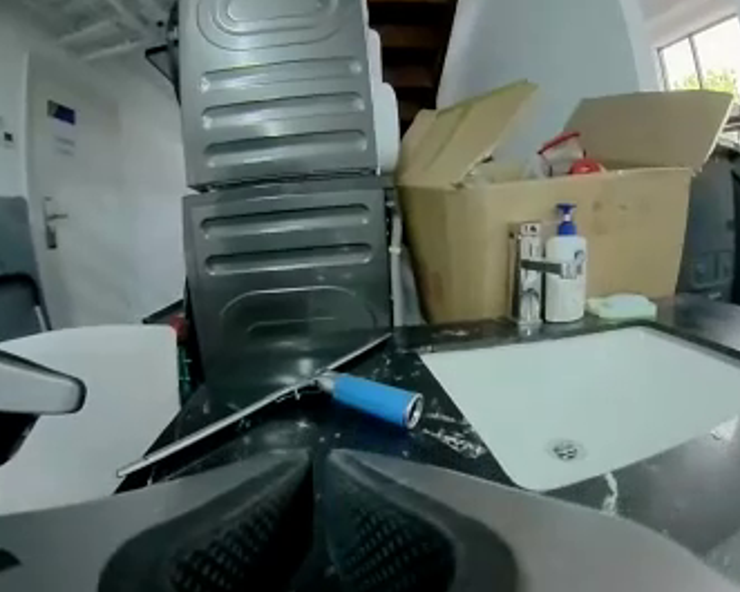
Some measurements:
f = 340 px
> How far into the scene is the surface at (x=320, y=97), counting from the camera? Round it. Tell me briefly.
Somewhere near 76cm.
> Locate the blade and estimate the distance from the camera (cm).
(x=238, y=416), 32cm
> Is there a handle in this image? Write 1 for yes and 0 for no.
1
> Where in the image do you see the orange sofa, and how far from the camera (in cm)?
I don't see any orange sofa in this image.
